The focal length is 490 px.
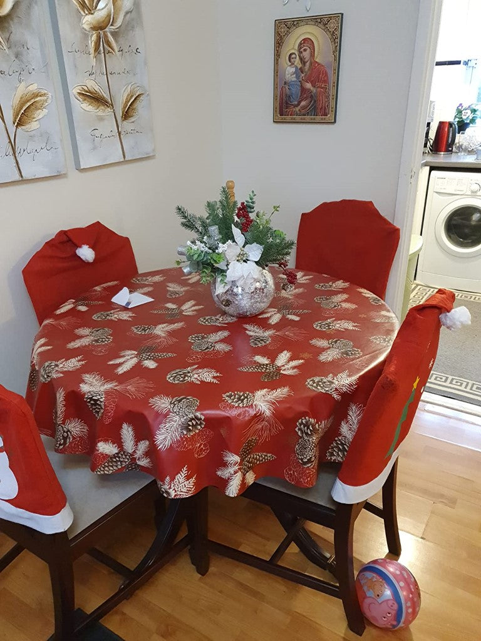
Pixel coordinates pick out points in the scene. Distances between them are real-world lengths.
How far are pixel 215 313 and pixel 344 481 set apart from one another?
0.70 m

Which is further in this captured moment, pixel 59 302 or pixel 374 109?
pixel 374 109

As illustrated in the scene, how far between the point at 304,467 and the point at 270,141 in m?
2.08

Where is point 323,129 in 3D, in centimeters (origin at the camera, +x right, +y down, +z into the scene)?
(44, -101, 256)

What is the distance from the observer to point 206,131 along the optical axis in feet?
9.16

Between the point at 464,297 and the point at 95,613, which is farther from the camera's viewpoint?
the point at 464,297

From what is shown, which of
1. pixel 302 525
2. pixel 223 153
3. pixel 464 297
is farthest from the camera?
pixel 464 297

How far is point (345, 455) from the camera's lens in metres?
1.30

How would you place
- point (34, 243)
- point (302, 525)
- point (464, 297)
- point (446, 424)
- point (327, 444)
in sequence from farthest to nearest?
point (464, 297) → point (446, 424) → point (34, 243) → point (302, 525) → point (327, 444)

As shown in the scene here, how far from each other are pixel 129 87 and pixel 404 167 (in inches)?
53.5

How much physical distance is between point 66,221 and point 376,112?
1567 mm

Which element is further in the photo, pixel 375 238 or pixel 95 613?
pixel 375 238

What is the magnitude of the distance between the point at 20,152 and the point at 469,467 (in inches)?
87.5

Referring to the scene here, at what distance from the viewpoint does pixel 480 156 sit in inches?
148

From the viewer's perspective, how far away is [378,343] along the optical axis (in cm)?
141

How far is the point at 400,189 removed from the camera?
243cm

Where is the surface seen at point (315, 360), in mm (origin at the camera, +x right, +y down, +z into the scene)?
(205, 108, 1318)

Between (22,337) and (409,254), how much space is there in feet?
6.90

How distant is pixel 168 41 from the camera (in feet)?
7.88

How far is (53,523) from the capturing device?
109cm

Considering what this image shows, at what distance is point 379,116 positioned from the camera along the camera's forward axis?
7.80 feet

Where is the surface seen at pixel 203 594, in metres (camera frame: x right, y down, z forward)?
(-0.12, 0.89, 1.58)

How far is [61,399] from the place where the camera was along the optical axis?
1229 mm
